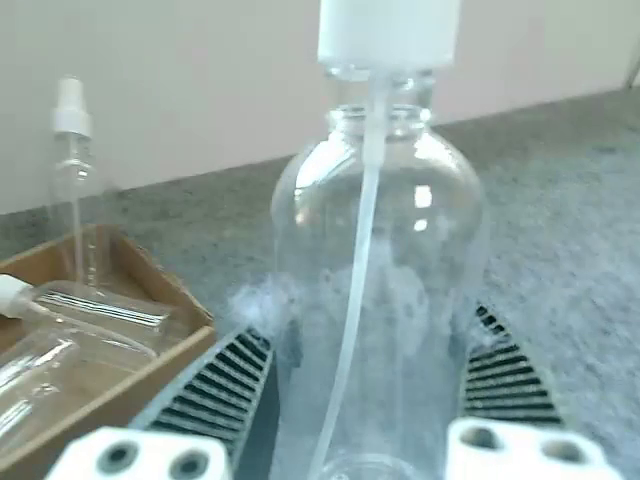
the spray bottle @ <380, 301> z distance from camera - 10.5 cm
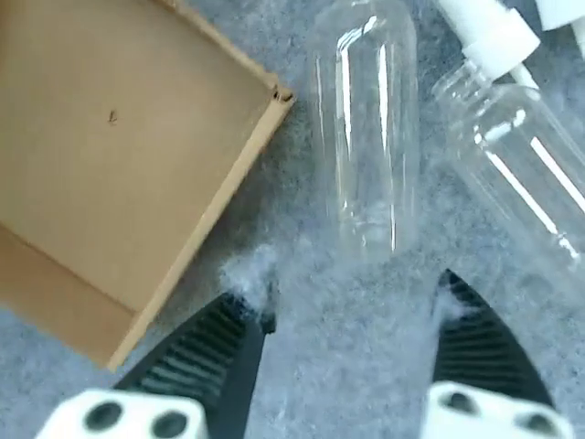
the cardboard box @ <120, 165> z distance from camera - 20.3 cm
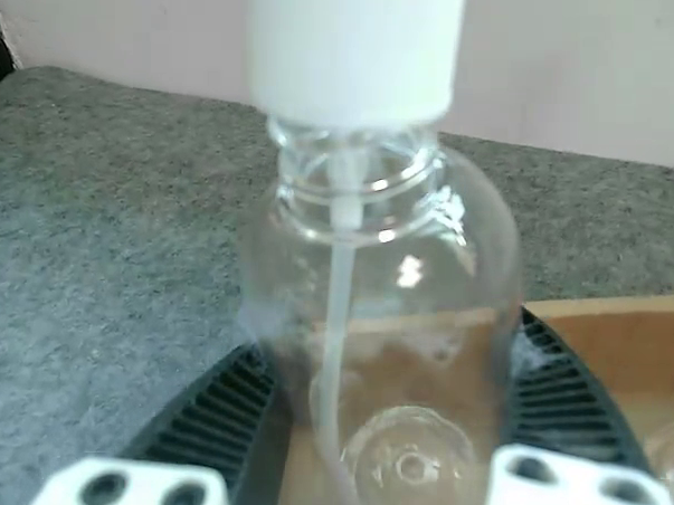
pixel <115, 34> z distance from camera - 33.7 cm
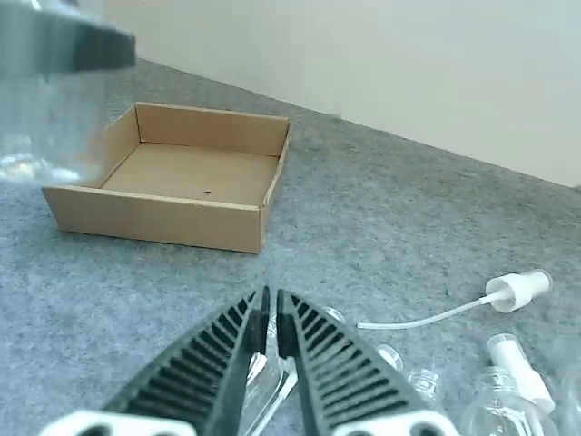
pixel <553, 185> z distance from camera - 39.8 cm
